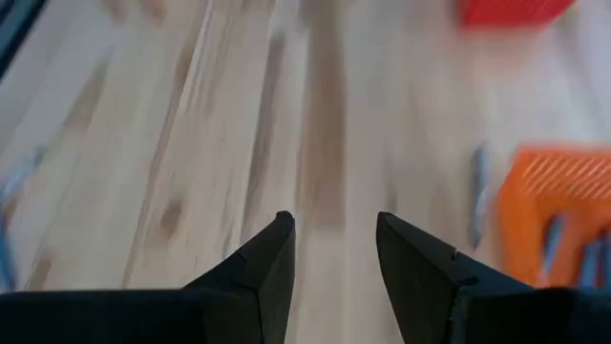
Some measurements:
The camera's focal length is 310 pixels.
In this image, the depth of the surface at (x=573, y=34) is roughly 12.7 inches.
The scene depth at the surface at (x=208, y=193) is 11.1 inches.
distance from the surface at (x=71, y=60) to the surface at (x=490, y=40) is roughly 19.0 inches
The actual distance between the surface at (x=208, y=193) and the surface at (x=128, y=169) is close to 3.5 inches.
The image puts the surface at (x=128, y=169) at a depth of 11.7 inches.
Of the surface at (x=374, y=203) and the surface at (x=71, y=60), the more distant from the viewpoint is the surface at (x=71, y=60).
